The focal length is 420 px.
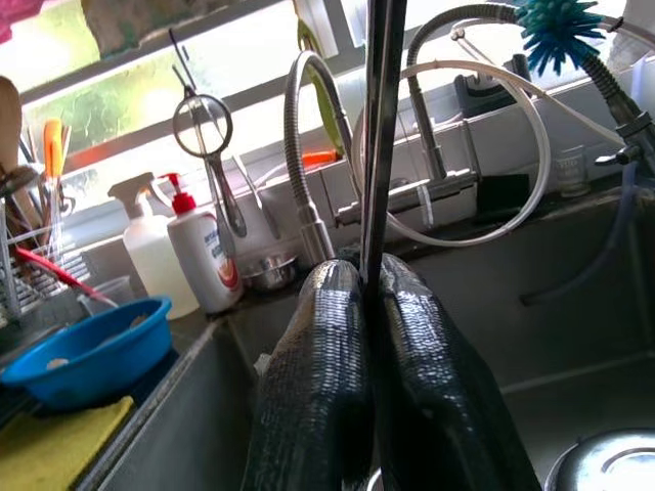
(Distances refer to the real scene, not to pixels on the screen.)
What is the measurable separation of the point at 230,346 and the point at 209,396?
0.090 metres

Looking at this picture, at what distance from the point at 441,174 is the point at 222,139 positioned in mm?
292

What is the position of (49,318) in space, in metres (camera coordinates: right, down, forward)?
(-0.392, 0.099, 0.554)

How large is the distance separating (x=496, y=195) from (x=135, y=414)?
0.475 metres

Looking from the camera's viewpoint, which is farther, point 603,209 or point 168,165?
point 168,165

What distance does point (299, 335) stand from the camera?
0.065 m

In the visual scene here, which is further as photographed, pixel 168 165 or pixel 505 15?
pixel 168 165

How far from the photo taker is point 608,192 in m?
0.482

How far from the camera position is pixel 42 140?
1.884 feet

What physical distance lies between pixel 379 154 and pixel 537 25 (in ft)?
1.139

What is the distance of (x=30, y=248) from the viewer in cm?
51.7

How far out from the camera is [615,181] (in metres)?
0.489

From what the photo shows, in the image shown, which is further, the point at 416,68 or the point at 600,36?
the point at 416,68

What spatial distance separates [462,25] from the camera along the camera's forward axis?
435 millimetres

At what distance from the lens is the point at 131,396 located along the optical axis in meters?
0.383

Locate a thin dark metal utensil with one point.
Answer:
[377, 134]

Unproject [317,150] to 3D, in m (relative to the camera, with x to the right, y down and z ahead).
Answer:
(-0.022, -0.140, 0.591)

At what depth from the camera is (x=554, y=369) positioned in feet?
1.748
